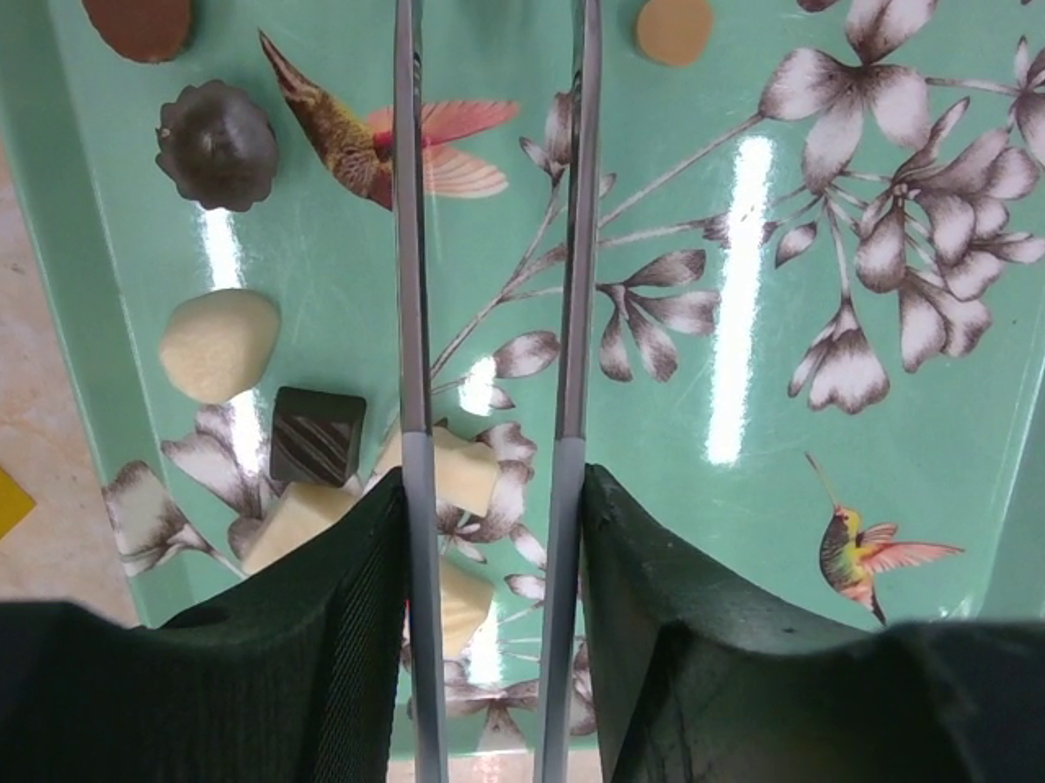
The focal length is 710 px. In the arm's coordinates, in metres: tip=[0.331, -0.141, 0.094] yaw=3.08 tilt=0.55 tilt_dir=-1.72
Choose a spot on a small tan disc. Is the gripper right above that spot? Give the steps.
Small tan disc: at (660, 36)
Spot straight below the gripper: (484, 380)
Error right in the picture ≈ 0.044 m
Error up in the picture ≈ 0.094 m
Picture right, in the arm's axes = (cos(yaw), sin(yaw)) = (cos(3.08), sin(3.08)) = (-0.998, 0.062)
Picture up, in the arm's axes = (-sin(yaw), cos(yaw)) = (-0.062, -0.998)
Move = error right × picture right + error up × picture up = 0.044 × (-0.998, 0.062) + 0.094 × (-0.062, -0.998) = (-0.050, -0.091) m
New position = tip + move = (0.331, -0.141) + (-0.050, -0.091) = (0.281, -0.232) m
Distance to move = √((-0.050)² + (-0.091)²) = 0.104 m
Lined up (within 0.02 m)? 0.104 ≥ 0.02, so no
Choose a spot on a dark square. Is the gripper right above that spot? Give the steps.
Dark square: at (319, 416)
Spot straight below the gripper: (484, 380)
Error right in the picture ≈ -0.049 m
Error up in the picture ≈ -0.007 m
Picture right, in the arm's axes = (cos(yaw), sin(yaw)) = (cos(3.08), sin(3.08)) = (-0.998, 0.062)
Picture up, in the arm's axes = (-sin(yaw), cos(yaw)) = (-0.062, -0.998)
Move = error right × picture right + error up × picture up = -0.049 × (-0.998, 0.062) + (-0.007) × (-0.062, -0.998) = (0.049, 0.004) m
New position = tip + move = (0.331, -0.141) + (0.049, 0.004) = (0.380, -0.137) m
Distance to move = √(0.049² + 0.004²) = 0.049 m
Lined up (within 0.02 m)? 0.049 ≥ 0.02, so no
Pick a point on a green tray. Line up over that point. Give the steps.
Green tray: at (880, 366)
Spot straight below the gripper: (484, 380)
Error right in the picture ≈ 0.124 m
Error up in the picture ≈ 0.003 m
Picture right, in the arm's axes = (cos(yaw), sin(yaw)) = (cos(3.08), sin(3.08)) = (-0.998, 0.062)
Picture up, in the arm's axes = (-sin(yaw), cos(yaw)) = (-0.062, -0.998)
Move = error right × picture right + error up × picture up = 0.124 × (-0.998, 0.062) + 0.003 × (-0.062, -0.998) = (-0.124, 0.005) m
New position = tip + move = (0.331, -0.141) + (-0.124, 0.005) = (0.207, -0.136) m
Distance to move = √((-0.124)² + 0.005²) = 0.124 m
Already lined up (within 0.02 m)? 0.124 ≥ 0.02, so no
